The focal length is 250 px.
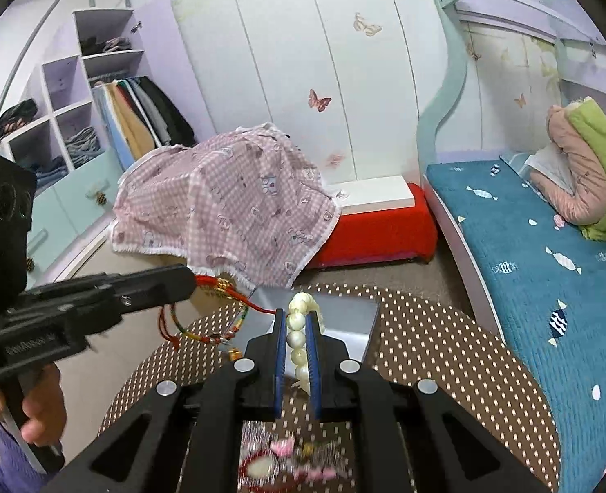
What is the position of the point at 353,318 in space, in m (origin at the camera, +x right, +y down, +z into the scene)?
(0.046, 0.065, 0.220)

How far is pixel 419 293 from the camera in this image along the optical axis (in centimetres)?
114.4

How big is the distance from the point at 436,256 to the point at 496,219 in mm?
560

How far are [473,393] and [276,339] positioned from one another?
0.224 metres

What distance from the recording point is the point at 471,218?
812 millimetres

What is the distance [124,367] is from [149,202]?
662mm

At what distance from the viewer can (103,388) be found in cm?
60.0

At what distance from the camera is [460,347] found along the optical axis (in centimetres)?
22.0

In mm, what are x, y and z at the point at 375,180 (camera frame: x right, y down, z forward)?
(412, -375, 1355)

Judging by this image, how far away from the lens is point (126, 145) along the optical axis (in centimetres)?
84.8

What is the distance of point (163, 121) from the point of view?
105.6 centimetres

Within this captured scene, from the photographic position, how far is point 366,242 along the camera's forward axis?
48.70 inches

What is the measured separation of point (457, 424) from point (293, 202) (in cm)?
113.5

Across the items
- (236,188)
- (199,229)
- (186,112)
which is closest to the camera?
(199,229)

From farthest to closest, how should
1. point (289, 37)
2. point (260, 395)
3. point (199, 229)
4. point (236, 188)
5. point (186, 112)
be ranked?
1. point (186, 112)
2. point (289, 37)
3. point (236, 188)
4. point (199, 229)
5. point (260, 395)

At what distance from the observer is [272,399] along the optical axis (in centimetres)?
6.7

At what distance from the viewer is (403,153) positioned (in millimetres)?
1266

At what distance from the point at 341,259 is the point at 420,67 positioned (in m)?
1.131

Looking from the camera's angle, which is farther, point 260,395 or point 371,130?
point 371,130

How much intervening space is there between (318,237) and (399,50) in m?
1.077

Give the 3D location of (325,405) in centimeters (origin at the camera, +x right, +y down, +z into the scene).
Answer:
(0.7, 4.8, 6.5)

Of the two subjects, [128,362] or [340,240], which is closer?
[128,362]

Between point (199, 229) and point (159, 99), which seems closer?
point (199, 229)
